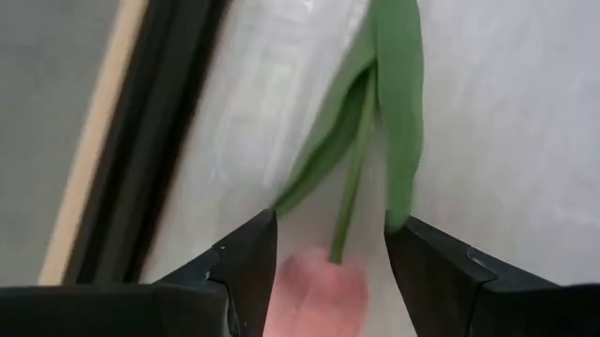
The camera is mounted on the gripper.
alignment move for the stem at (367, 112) in millimetres? Just the number. Count right and up as positive. [14, 37]
What distance along the pointing axis separates the jaws from the stem in millimetres? Just the number. 19
